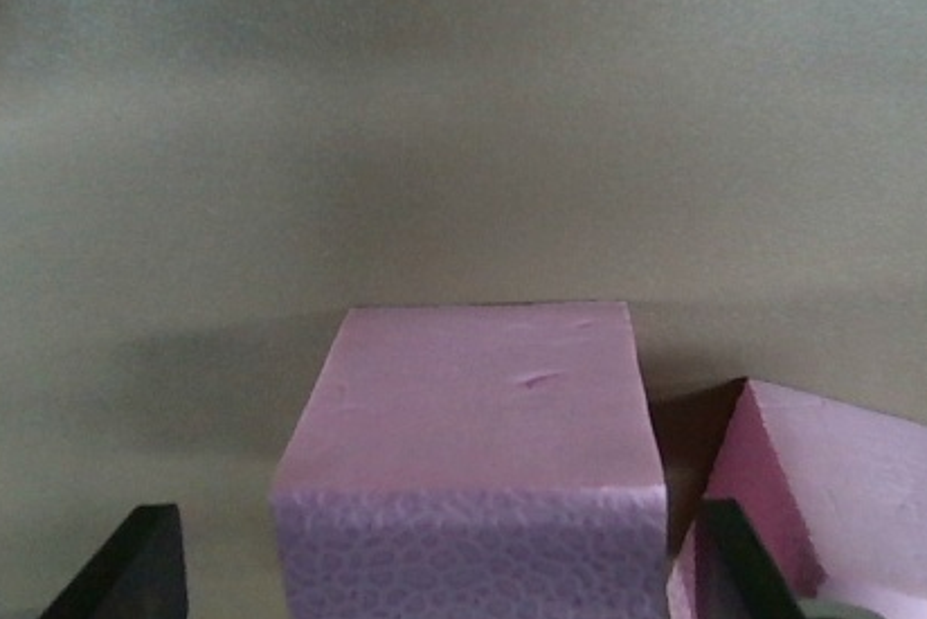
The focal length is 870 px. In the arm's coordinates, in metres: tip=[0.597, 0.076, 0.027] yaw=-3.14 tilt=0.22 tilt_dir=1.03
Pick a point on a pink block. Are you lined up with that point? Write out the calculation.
Pink block: at (471, 503)
Where the gripper would land: (439, 513)
Offset right in the picture ≈ 0.010 m
Offset up in the picture ≈ 0.025 m
Picture right, in the arm's axes = (cos(yaw), sin(yaw)) = (cos(-3.14), sin(-3.14)) = (-1.000, -0.002)
Picture up, in the arm's axes = (-sin(yaw), cos(yaw)) = (0.002, -1.000)
Move = offset right * picture right + offset up * picture up = 0.010 * (-1.000, -0.002) + 0.025 * (0.002, -1.000) = (-0.010, -0.025) m
Goal = tip + move = (0.597, 0.076) + (-0.010, -0.025) = (0.587, 0.051) m
Length of the move = sqrt((-0.010)^2 + (-0.025)^2) = 0.027 m
Lined up (within 0.02 m)? 0.027 >= 0.02, so no
